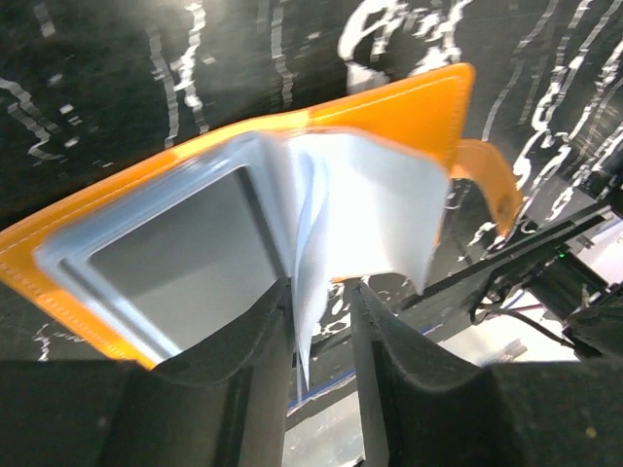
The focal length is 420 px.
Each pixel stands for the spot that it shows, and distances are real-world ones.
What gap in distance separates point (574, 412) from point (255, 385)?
51mm

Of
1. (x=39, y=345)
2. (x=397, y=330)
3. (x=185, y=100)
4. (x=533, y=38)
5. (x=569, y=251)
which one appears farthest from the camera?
(x=569, y=251)

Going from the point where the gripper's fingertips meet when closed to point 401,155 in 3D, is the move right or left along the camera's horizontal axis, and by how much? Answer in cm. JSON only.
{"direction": "right", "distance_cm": 2.9}

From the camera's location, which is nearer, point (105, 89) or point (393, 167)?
point (105, 89)

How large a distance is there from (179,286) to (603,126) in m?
0.312

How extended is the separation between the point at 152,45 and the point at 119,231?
0.053 m

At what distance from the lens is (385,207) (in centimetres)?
16.8

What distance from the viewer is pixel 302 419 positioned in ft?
1.269

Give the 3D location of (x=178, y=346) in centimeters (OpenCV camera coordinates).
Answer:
(-5.4, 4.6, 17.2)

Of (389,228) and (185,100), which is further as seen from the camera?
(389,228)

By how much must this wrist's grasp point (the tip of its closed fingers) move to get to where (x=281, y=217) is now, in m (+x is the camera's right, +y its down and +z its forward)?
(-0.014, -0.025, 0.006)

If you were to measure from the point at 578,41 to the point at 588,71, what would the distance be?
34 mm

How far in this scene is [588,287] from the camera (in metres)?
0.408

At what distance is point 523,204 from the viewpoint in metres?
0.318

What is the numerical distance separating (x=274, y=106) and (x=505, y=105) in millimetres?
133

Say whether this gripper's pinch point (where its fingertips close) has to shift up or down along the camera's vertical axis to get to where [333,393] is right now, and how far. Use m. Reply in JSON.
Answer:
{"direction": "down", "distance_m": 0.125}

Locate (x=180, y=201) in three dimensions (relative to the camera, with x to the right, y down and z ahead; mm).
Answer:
(-40, -10, 130)

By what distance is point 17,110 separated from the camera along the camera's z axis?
0.099 meters

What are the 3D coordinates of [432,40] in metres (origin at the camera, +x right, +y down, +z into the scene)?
(0.044, -0.070, 0.152)

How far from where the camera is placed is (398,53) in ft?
0.485

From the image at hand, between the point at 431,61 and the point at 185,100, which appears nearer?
the point at 185,100

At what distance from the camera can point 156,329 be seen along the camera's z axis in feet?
0.520

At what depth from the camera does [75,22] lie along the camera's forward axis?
0.093 m

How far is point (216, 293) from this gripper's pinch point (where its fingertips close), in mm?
43

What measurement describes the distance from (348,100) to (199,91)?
47 mm

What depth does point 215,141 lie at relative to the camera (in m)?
0.128

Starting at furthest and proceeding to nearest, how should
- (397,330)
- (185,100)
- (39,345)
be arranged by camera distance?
(39,345)
(185,100)
(397,330)
